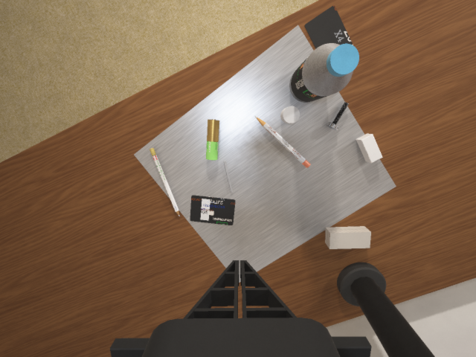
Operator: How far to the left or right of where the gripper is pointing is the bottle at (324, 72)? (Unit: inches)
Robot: 3.9 to the right
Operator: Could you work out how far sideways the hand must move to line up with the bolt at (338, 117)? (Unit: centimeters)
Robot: 17.0 to the right
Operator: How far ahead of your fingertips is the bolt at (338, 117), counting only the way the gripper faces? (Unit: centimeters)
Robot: 25.6
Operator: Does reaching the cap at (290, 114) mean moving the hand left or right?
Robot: right
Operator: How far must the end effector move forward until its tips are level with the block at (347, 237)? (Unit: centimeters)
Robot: 24.3
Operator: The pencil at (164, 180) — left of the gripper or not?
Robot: Yes.
